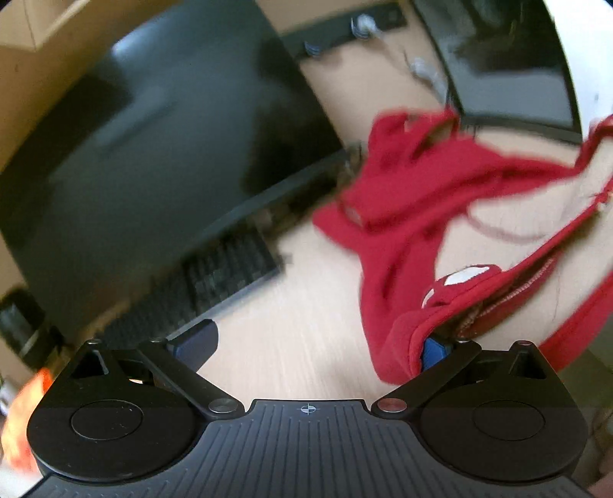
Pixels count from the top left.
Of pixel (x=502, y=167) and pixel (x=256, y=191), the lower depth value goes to pixel (x=502, y=167).
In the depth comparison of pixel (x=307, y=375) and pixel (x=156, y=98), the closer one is pixel (x=307, y=375).
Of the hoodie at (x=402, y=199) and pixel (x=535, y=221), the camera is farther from the hoodie at (x=402, y=199).
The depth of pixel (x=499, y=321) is 20.3 cm.
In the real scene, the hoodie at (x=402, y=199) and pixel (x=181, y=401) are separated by 36.5 cm, point to point.
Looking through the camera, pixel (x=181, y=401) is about 6.0 cm away.
